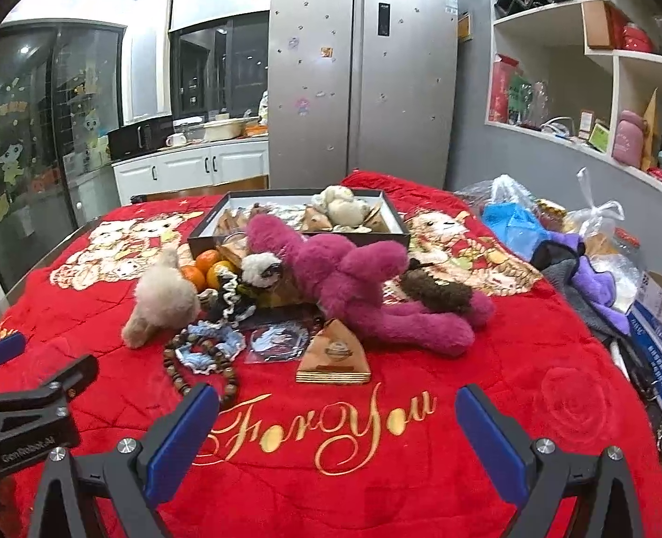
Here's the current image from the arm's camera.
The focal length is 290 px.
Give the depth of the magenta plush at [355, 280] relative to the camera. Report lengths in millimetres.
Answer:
229
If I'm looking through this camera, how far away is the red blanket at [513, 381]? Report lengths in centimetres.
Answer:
20.8
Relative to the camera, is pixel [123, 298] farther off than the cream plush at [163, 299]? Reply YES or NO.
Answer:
YES
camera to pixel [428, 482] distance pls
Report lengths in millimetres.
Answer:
141
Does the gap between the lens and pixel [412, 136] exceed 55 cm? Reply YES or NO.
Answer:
YES
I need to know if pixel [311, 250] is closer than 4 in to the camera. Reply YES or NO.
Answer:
NO
